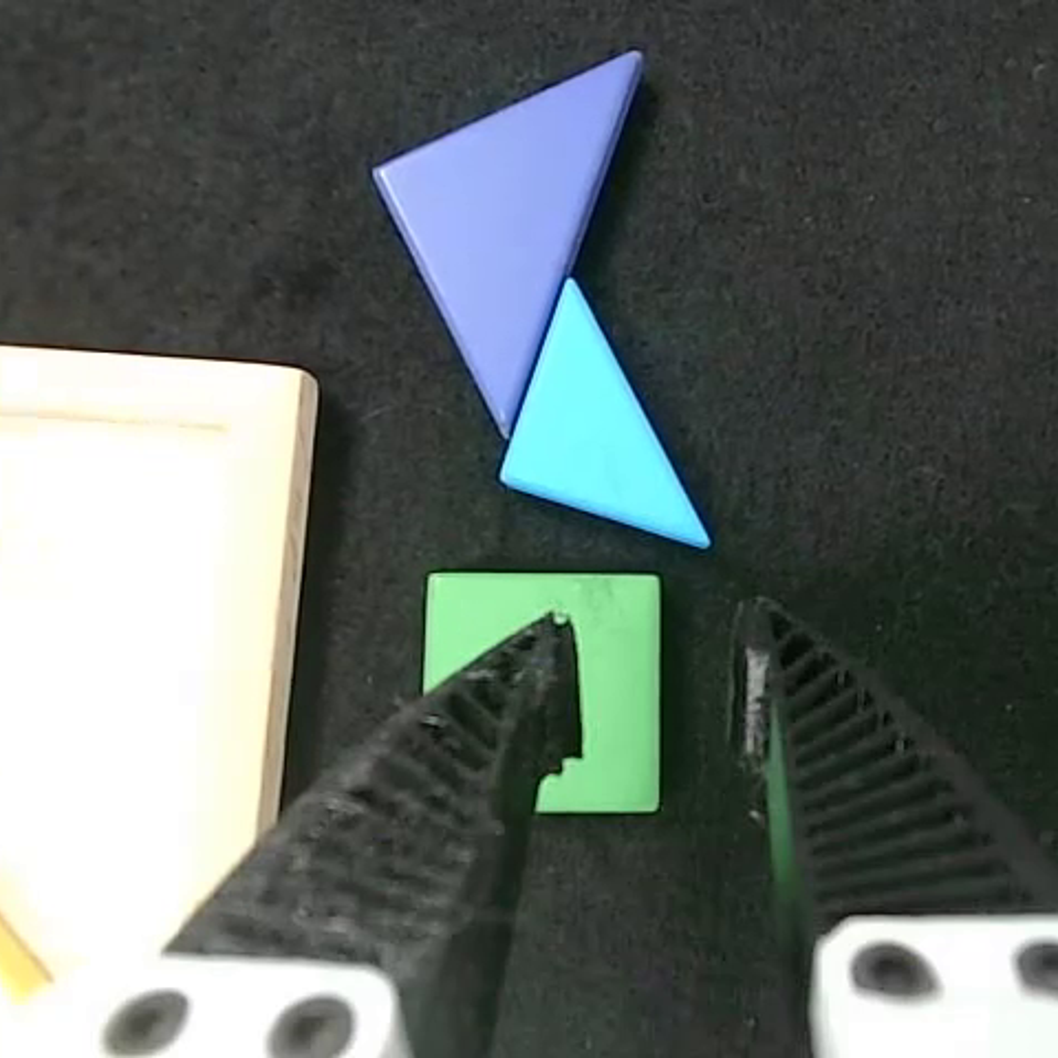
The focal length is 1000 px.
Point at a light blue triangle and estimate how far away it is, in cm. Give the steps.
Pixel: (594, 439)
Endpoints: (505, 483), (642, 411)
Size in the image = √((642 - 505)² + (483 - 411)²) = 155 px
True size ≈ 2.5 cm
Distance from the camera = focal length × true size / size in the image = 1000 × 2.5 / 155 = 16.1 cm
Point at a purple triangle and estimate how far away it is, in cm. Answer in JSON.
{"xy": [508, 212], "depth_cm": 16.2}
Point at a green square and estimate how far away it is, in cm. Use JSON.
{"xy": [618, 686], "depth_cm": 15.4}
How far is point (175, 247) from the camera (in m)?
0.168
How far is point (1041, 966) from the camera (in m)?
0.079
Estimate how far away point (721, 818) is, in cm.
16.0
